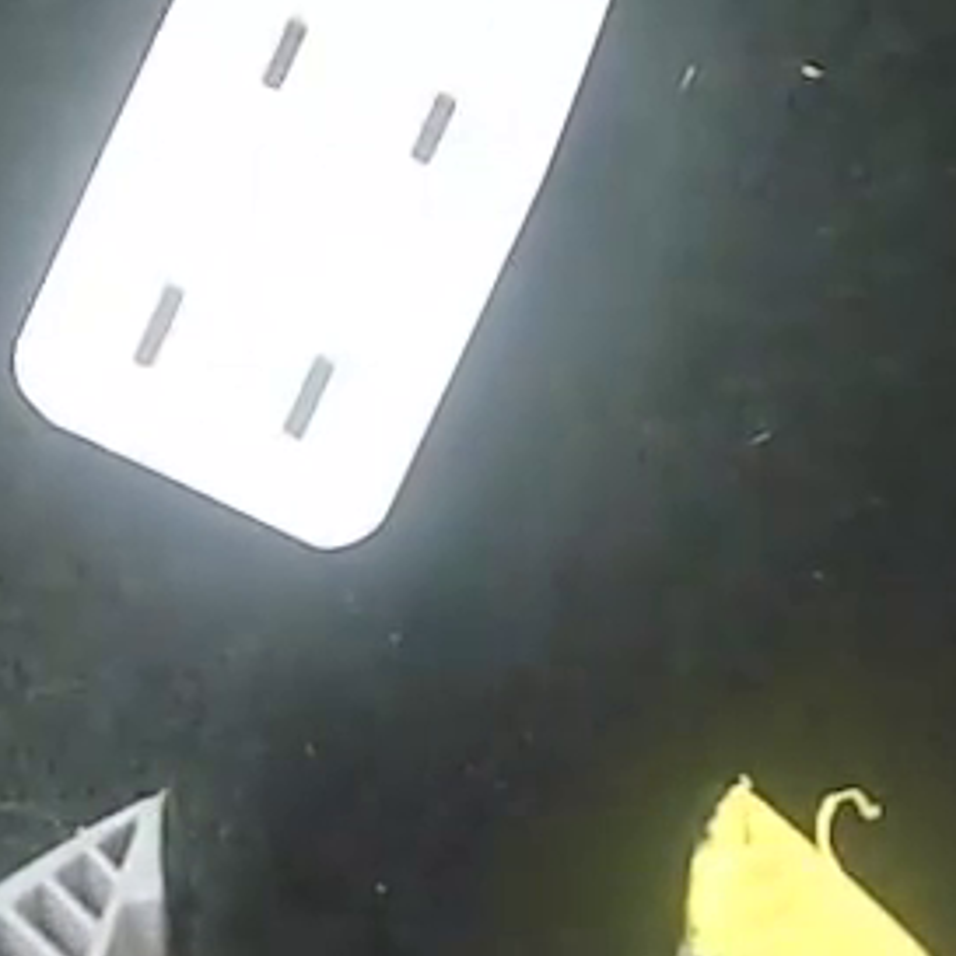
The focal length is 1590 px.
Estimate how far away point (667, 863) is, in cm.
13.9
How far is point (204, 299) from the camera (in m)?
0.112
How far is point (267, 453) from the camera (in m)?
0.114
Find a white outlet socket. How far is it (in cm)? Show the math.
Position in the image: (316, 229)
Opposite edges: (149, 54), (520, 228)
Size in pixels = sqrt((520 - 149)**2 + (228 - 54)**2) = 410 px
Physical size ~ 2.9 cm
Depth = focal length * physical size / size in pixels = 1590 * 2.9 / 410 = 11.2 cm
